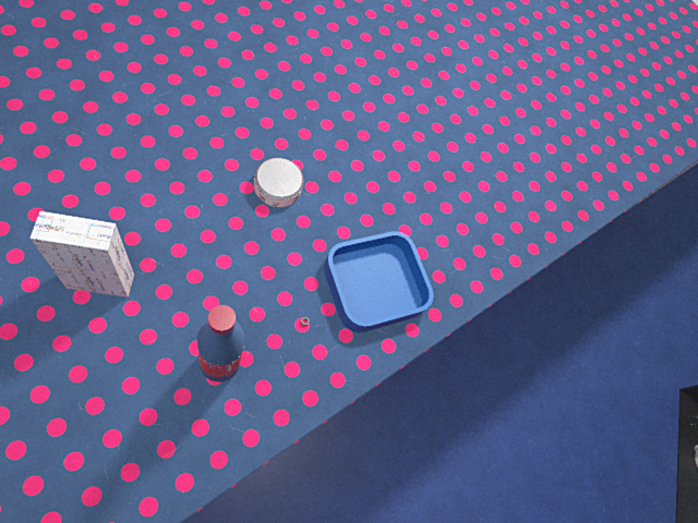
(1) Where along the depth axis is the tray near (377, 281), counting from the camera?
1) 91.0 centimeters 2) 186.3 centimeters
Solution: 1)
(2) Compute the depth of the can near (278, 182) in camera coordinates.
1) 21.5 centimeters 2) 44.1 centimeters 3) 10.4 centimeters 4) 90.5 centimeters
Solution: 4)
(3) Out of the spot at (348, 505) and the bottle near (220, 344), which is closer in?
1) the spot at (348, 505) 2) the bottle near (220, 344)
Solution: 2)
(4) I need to know: is the box near (84, 253) over 100 centimeters from the camera?
1) No 2) Yes
Solution: 1)
(5) Checking: how far is the spot at (408, 294) from my camera right now?
1) 183.5 centimeters 2) 739.5 centimeters 3) 91.4 centimeters 4) 368.4 centimeters
Solution: 3)
(6) What's the distance from my viewpoint to the spot at (79, 221)?
1) 65.3 centimeters 2) 134.0 centimeters 3) 31.8 centimeters 4) 15.5 centimeters
Solution: 1)
